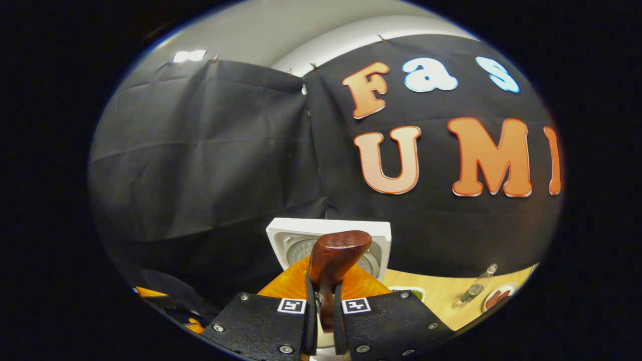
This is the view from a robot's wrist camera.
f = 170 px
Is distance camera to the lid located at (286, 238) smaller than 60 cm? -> Yep.
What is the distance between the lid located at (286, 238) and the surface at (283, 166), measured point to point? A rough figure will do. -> Around 64 cm.
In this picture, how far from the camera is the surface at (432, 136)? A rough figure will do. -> Around 48 cm.
